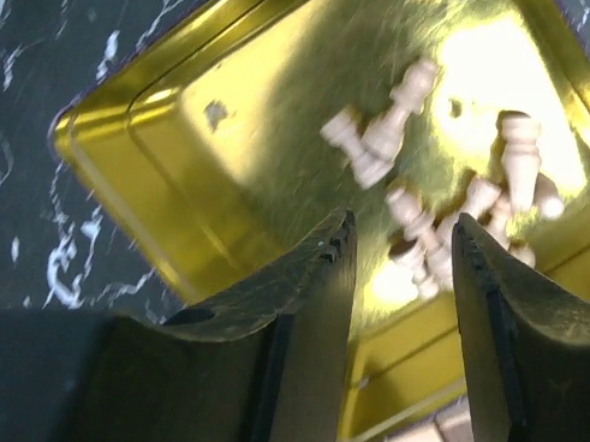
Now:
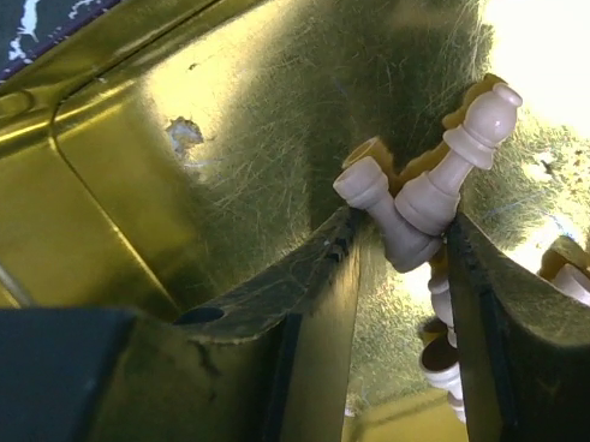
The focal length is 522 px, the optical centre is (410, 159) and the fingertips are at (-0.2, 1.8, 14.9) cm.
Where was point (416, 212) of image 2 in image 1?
[376, 147]
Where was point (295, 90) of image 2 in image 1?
[286, 76]
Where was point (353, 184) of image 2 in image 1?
[331, 129]
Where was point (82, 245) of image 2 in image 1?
[155, 188]
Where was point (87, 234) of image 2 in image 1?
[157, 183]
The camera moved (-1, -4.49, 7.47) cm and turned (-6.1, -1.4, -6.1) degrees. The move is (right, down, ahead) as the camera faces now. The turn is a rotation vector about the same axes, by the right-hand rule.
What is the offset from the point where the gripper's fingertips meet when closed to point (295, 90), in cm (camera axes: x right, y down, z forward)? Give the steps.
Same point in image 1: (286, 76)
Lens distortion: small
With the camera's turn undone = (286, 76) rotated by (6.1, 1.4, 6.1) degrees = (309, 6)
Disparity in y = 6 - 90 = -84 px
Pixels from centre = 6 - 159 = -153 px
Depth = (focal length * move down - pixels from centre * move ahead) / disparity = (522 * (-4.49) - (-153) * 7.47) / (-84) = (-2343.78 - (-1142.91)) / (-84) = -1200.87 / (-84) = 14.3 cm
Right of the camera = (x - centre x) * depth / focal length = (295 - 410) * 14.3 / 522 = -3.2 cm
Down from the camera = (y - centre y) * depth / focal length = (90 - 159) * 14.3 / 522 = -1.9 cm
From the fingertips = (right, down, depth) - fingertips = (-3.2, -1.9, 14.3) - (-0.2, 1.8, 14.9) = (-3.0, -3.7, -0.6) cm
Would the fingertips close on that exact spot? no
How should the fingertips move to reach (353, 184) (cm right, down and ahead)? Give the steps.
Same point in image 1: (331, 129)
Lens distortion: small
With the camera's turn undone = (331, 129) rotated by (6.1, 1.4, 6.1) degrees = (350, 65)
Disparity in y = 65 - 184 = -119 px
Pixels from centre = 65 - 159 = -94 px
Depth = (focal length * move down - pixels from centre * move ahead) / disparity = (522 * (-4.49) - (-94) * 7.47) / (-119) = (-2343.78 - (-702.18)) / (-119) = -1641.6 / (-119) = 13.8 cm
Right of the camera = (x - centre x) * depth / focal length = (353 - 410) * 13.8 / 522 = -1.5 cm
Down from the camera = (y - centre y) * depth / focal length = (184 - 159) * 13.8 / 522 = 0.7 cm
From the fingertips = (right, down, depth) - fingertips = (-1.5, 0.7, 13.8) - (-0.2, 1.8, 14.9) = (-1.3, -1.1, -1.1) cm
Would the fingertips close on that exact spot? maybe
